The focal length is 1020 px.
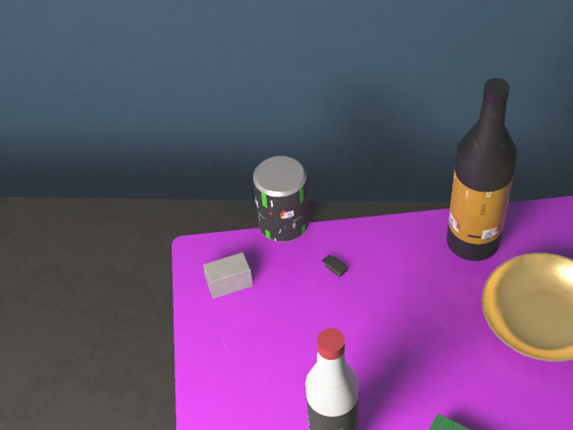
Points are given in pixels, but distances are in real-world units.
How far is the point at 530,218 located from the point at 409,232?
0.579 ft

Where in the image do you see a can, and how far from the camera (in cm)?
[281, 198], 138.0 cm

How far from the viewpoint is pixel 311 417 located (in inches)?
46.85

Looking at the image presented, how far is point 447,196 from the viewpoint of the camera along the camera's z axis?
6.427ft

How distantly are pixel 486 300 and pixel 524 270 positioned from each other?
0.080 m

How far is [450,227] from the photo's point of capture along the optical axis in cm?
140.8

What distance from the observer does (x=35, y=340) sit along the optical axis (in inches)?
54.22

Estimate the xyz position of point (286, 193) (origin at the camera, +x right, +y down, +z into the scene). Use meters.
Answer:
(-0.001, -0.029, 1.377)

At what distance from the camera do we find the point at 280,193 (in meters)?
1.377

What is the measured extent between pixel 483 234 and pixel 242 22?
55.1 centimetres

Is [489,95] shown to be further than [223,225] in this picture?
No

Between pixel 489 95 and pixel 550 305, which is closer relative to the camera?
pixel 489 95

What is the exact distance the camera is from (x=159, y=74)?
174.9 cm

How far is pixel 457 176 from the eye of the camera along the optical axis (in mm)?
1324

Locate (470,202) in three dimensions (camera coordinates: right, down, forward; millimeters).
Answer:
(241, -17, 1330)

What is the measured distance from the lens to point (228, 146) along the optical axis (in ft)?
6.175

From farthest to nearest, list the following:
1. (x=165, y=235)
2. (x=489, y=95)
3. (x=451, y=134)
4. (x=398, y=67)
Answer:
(x=451, y=134), (x=398, y=67), (x=165, y=235), (x=489, y=95)

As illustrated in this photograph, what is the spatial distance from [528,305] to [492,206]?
14.9 centimetres

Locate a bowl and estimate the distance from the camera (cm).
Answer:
(533, 305), 136.8 cm
